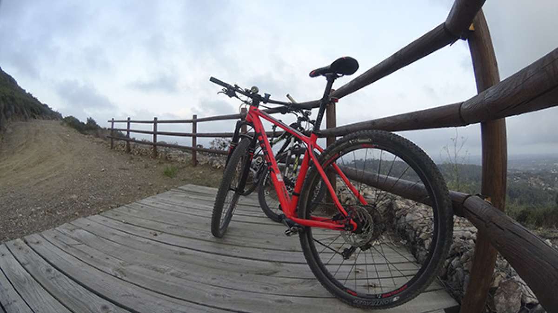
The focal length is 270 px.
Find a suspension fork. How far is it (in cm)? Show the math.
Position in the image: (246, 167)
Edge pixels: (240, 193), (255, 136)
Apparent span = sqrt((255 - 240)^2 + (193 - 136)^2) = 59 px
Real span ≈ 38.0 cm
Distance = focal length * real span / apparent span = 270 * 38.0 / 59 = 173.9 cm
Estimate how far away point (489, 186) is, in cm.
93.0
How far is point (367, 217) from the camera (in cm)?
110.1
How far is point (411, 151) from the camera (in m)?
0.960
